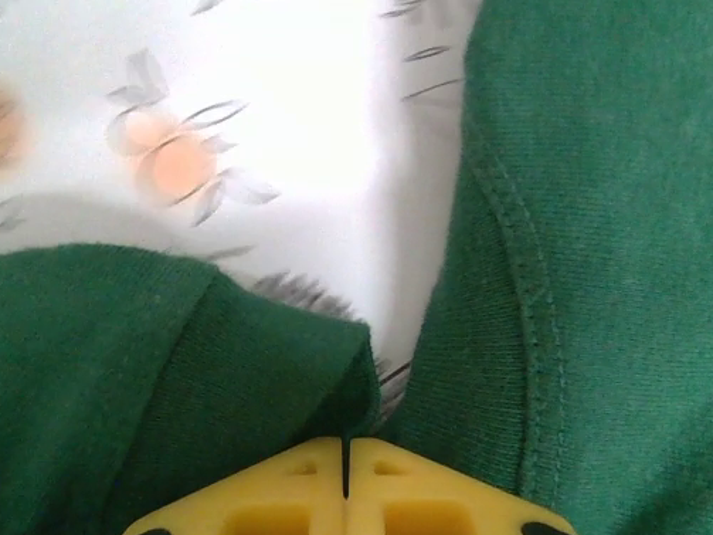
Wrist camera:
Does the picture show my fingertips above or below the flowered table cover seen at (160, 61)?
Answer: Below.
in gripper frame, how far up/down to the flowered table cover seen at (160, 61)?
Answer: Up: 2.4 in.
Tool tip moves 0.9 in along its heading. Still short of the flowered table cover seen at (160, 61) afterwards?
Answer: Yes.
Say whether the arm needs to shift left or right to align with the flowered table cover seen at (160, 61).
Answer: Left.
